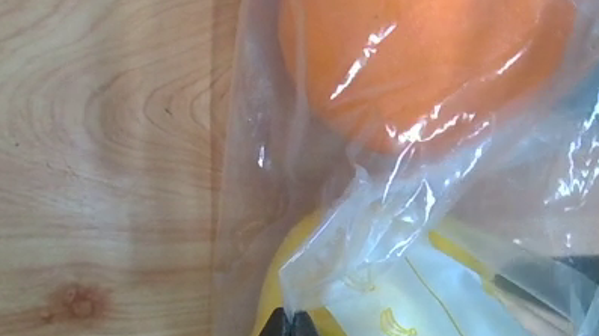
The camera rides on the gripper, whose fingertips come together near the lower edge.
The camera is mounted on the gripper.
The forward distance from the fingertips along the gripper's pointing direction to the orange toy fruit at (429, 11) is 6.7 cm.
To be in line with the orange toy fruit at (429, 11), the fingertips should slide 3.7 cm right.
